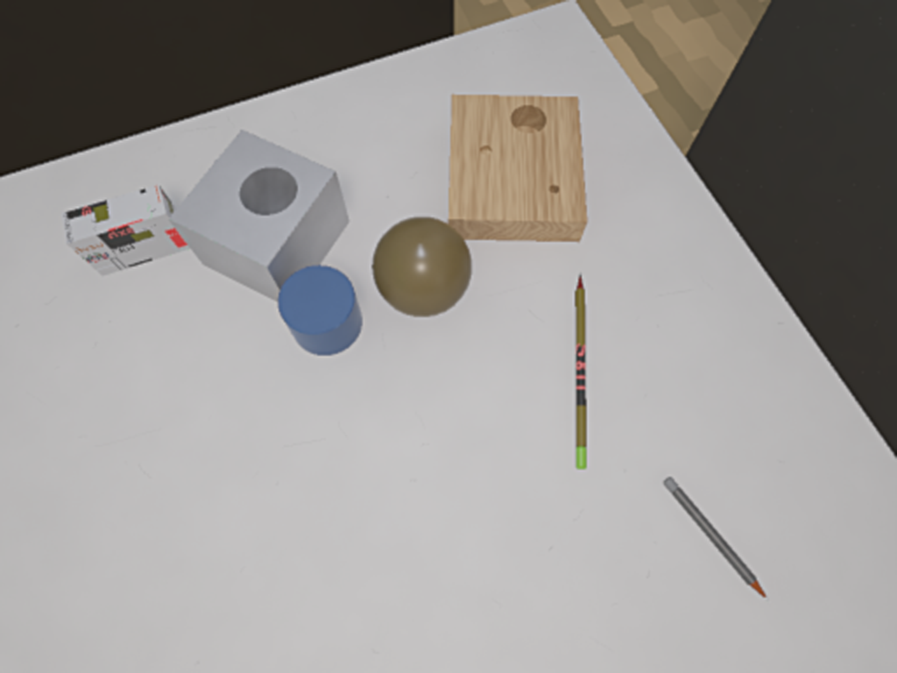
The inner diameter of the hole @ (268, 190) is 38 millimeters.
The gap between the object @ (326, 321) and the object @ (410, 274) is 14 millimeters.
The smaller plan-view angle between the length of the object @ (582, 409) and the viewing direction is 4 deg.
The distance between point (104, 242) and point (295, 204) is 136 millimeters.
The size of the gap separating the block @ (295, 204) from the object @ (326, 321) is 5 millimeters.
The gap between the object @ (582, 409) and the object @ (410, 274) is 78 millimeters.
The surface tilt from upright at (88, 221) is 90 deg.
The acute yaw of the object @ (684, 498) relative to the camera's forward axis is 36 deg.
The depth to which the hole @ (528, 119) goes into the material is 23 millimeters.
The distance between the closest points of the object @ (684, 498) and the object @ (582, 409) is 48 millimeters.
